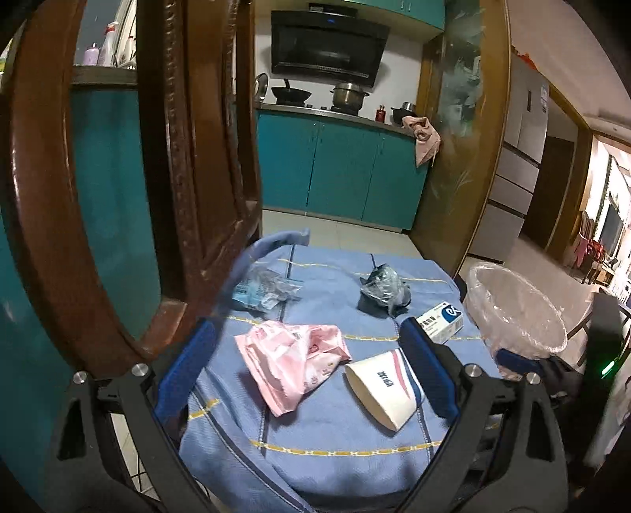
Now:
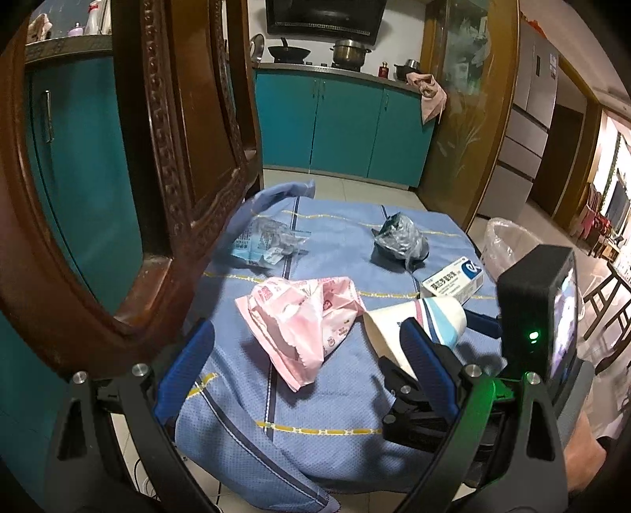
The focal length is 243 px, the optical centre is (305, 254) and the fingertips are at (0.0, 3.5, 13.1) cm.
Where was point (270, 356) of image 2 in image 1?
[259, 386]
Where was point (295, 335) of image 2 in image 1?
[281, 371]
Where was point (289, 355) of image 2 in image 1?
[275, 386]
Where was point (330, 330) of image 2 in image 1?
[314, 370]
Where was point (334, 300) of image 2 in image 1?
[321, 345]
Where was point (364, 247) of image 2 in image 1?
[352, 294]
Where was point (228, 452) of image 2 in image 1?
[227, 466]
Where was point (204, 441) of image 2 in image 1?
[207, 456]
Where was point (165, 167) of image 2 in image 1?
[183, 225]
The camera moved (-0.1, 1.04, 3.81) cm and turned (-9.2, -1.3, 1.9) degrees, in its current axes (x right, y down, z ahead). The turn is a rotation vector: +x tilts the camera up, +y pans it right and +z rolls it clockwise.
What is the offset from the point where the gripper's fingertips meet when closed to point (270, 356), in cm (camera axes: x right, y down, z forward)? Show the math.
Same point in image 1: (259, 386)
Lens distortion: too large to triangulate
Estimated depth ≈ 16.1 cm
Right of the camera ≈ -2.4 cm
Down from the camera ≈ 7.3 cm
Offset = (right, down, depth) - fingertips = (-2.4, 7.3, 16.1) - (0.0, 3.5, 13.1) = (-2.4, 3.8, 3.0) cm
Between the fingers? no
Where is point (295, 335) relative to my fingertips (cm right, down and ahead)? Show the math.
Same point in image 1: (281, 371)
Lens distortion: small
Corrected for the turn = (281, 371) rotated by (9.2, 1.3, -1.9) degrees = (291, 326)
Shift in y = 326 - 335 = -9 px, too small to triangulate
Estimated depth ≈ 17.1 cm
Right of the camera ≈ -0.7 cm
Down from the camera ≈ 6.0 cm
Offset = (right, down, depth) - fingertips = (-0.7, 6.0, 17.1) - (0.0, 3.5, 13.1) = (-0.7, 2.5, 4.0) cm
Between the fingers? no
